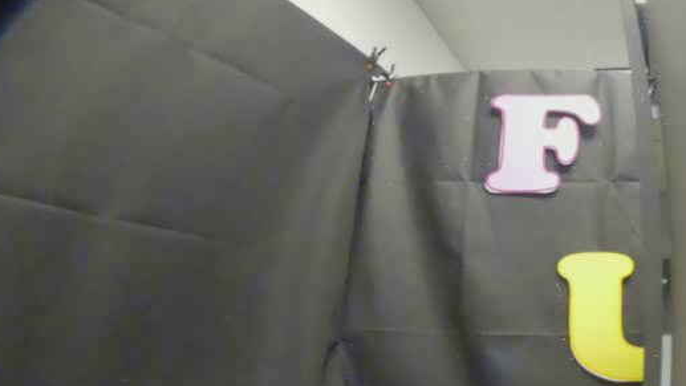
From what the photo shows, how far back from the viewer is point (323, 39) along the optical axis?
4.258 feet

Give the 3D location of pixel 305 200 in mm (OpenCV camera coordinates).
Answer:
(-96, 20, 1100)

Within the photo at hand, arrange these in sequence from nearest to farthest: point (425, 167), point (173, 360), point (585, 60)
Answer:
point (173, 360), point (425, 167), point (585, 60)

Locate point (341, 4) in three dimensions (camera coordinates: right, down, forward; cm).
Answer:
(-12.4, -110.7, 205.9)

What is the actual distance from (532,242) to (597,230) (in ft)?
0.557

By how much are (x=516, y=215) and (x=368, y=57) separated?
857 millimetres

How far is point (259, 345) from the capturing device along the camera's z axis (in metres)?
0.872

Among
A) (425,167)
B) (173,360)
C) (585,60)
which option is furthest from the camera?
(585,60)

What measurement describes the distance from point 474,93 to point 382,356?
2.950ft

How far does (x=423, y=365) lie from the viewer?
37.29 inches

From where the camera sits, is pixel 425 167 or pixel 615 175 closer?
pixel 615 175

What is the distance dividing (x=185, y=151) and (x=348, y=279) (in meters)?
0.580

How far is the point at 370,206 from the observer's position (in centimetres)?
120.1

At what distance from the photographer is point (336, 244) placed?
1138 millimetres

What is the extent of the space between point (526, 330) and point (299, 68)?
101.0 centimetres

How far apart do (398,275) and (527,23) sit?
2502 millimetres

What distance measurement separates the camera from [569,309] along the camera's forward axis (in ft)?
2.722

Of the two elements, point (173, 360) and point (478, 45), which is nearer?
point (173, 360)

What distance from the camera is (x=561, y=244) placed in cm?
92.3

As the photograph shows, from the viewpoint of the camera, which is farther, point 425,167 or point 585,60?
point 585,60

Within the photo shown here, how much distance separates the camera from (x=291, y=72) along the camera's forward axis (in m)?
1.161

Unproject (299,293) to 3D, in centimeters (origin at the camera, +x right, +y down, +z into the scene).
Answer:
(-11.3, 26.0, 99.8)

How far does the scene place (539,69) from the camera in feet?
3.959
